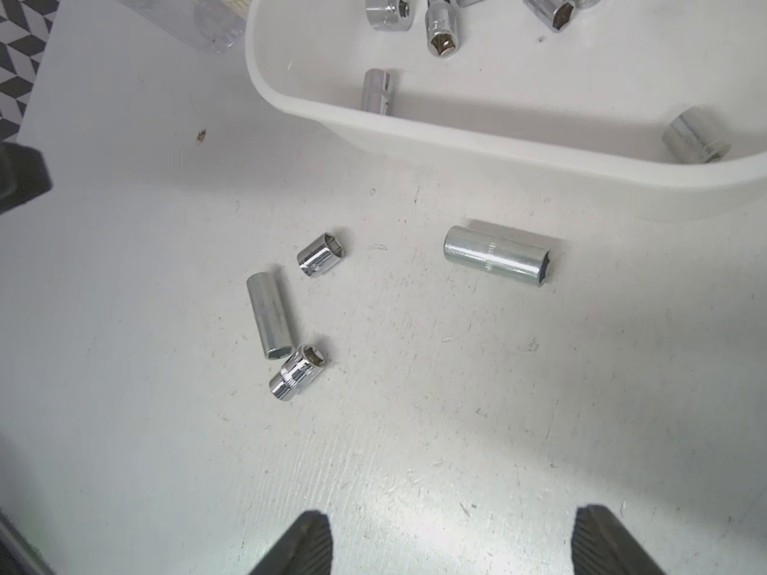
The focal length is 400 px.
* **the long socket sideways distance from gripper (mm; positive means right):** 30
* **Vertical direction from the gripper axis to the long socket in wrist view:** up
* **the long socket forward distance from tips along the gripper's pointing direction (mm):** 104
